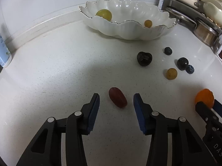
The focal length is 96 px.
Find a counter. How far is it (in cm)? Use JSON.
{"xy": [55, 62], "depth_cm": 17.3}
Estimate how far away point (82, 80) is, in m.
0.152
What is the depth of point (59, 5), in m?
0.233
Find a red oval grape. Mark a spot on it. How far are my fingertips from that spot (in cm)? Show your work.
Where the fingertips would meet: at (116, 95), depth ≈ 13.1 cm
Red oval grape: at (118, 97), depth ≈ 12.5 cm
Forward = object depth − fingertip depth = 12.5 − 13.1 = -0.6 cm
Right of the fingertips ≈ 0.2 cm
Down from the fingertips ≈ 0.0 cm
Distance = √(forward² + right² + down²) = √((-0.6)² + 0.2² + 0.0²) = 0.6 cm
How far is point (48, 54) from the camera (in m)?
0.188
